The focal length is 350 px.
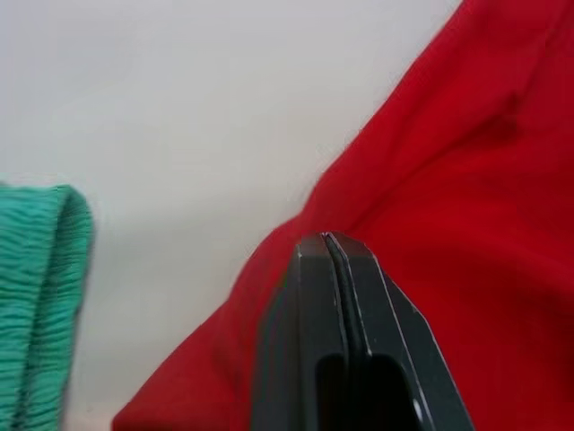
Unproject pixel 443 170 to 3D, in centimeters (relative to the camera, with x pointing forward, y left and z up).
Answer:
(13.0, -5.8, 1.7)

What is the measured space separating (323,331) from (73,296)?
11.5cm

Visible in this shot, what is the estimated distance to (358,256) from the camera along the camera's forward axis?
72 millimetres

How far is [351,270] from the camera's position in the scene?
0.224 feet

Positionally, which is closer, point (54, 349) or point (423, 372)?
point (423, 372)

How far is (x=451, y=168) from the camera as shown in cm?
13.0

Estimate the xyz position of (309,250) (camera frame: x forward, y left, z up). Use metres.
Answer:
(0.076, -0.005, -0.007)

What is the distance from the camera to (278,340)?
0.06 metres

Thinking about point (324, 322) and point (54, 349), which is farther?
point (54, 349)

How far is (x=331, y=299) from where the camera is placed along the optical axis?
6.4 cm

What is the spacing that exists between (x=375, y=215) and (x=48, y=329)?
0.12 m

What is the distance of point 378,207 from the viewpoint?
0.12 meters

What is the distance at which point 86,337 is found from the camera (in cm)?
12.4

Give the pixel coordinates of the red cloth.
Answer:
(465, 224)

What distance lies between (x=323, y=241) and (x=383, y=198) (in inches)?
1.97

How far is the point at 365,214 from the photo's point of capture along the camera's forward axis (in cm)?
11.9

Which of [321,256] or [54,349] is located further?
[54,349]
